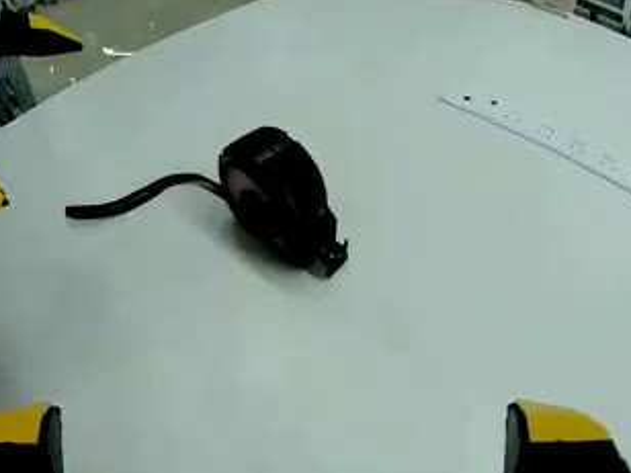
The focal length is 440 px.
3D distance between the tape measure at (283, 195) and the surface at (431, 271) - 12.8 cm
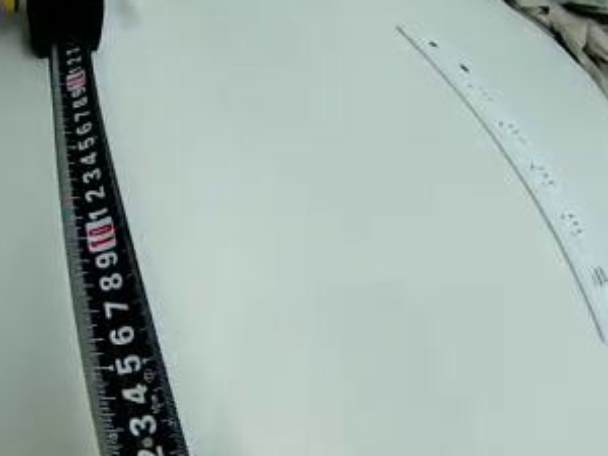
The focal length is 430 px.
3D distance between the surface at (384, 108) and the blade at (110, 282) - 20.3 cm
